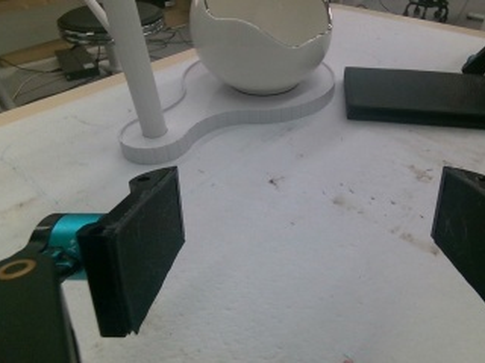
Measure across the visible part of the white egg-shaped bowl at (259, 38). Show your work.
Physical span ≈ 12.3 cm
Opposite edges: (194, 47), (328, 47)
Span in the image = 328 − 194 = 134 px
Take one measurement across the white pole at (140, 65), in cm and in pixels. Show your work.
Physical span ≈ 1.9 cm
Opposite edges: (123, 71), (150, 63)
Span in the image = √((150 − 123)² + (71 − 63)²) = 28 px
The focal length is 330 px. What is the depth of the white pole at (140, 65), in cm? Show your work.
Depth = focal length × physical span / span in the image = 330 × 1.9 / 28 = 22.4 cm
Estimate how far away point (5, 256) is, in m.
0.20
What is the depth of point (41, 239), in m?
0.07
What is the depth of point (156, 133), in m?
0.27
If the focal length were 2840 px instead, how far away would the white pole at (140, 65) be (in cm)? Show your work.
Depth = focal length × physical span / span in the image = 2840 × 1.9 / 28 = 192.7 cm
